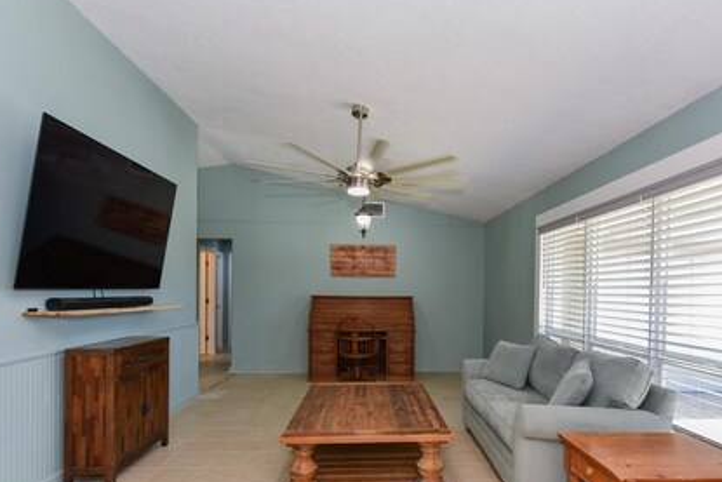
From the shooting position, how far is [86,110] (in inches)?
135

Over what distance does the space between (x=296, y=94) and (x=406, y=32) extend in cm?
150

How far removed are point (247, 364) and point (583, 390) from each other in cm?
548

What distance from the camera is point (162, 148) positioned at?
4.53 metres

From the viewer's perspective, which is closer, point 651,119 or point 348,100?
point 651,119

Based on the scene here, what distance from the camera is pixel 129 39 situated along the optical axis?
3633 millimetres

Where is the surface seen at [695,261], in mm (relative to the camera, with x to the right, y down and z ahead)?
(1904, 124, 2472)

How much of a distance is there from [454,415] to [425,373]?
2472 mm

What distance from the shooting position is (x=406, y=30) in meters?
2.65

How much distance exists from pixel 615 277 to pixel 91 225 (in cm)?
369

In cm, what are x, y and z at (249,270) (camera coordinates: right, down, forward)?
(-168, 50, 713)

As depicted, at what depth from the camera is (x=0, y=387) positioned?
2.54 metres

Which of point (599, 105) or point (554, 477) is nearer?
point (554, 477)

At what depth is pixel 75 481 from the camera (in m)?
2.98

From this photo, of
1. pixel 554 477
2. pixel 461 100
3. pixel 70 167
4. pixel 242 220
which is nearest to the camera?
pixel 554 477

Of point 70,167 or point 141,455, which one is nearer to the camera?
point 70,167

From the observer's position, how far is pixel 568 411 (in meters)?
2.40

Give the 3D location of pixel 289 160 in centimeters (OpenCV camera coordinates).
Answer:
(-91, -101, 622)

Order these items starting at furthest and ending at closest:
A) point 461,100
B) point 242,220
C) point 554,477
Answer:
point 242,220 > point 461,100 > point 554,477

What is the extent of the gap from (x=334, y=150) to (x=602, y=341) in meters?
3.43

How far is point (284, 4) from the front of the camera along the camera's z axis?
2.71m

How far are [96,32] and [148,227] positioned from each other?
1391mm

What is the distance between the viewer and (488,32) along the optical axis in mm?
2458
